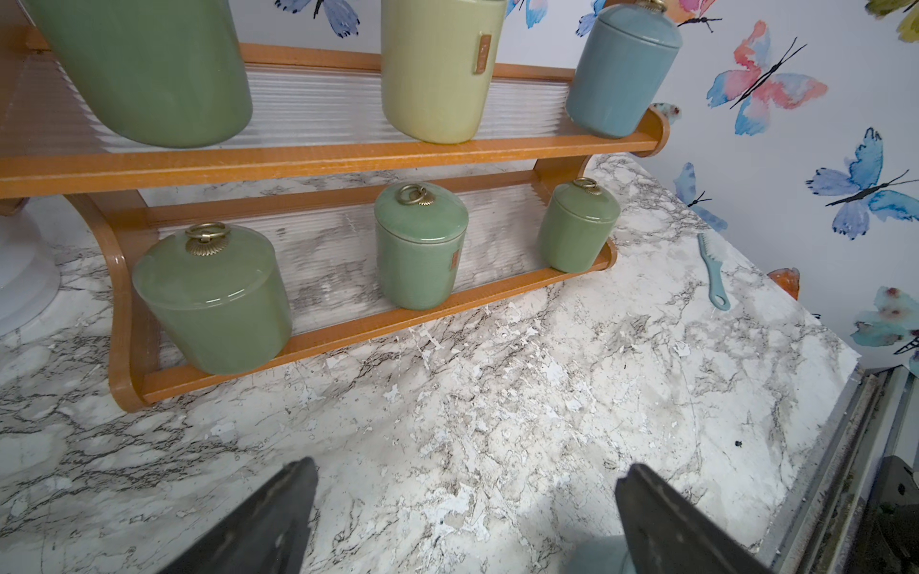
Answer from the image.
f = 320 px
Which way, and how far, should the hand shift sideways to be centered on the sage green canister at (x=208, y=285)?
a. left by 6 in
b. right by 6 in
a
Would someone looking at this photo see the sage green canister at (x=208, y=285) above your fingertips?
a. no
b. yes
b
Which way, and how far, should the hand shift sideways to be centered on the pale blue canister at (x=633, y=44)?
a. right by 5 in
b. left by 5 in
a
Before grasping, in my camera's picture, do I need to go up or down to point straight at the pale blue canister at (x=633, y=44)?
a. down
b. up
b
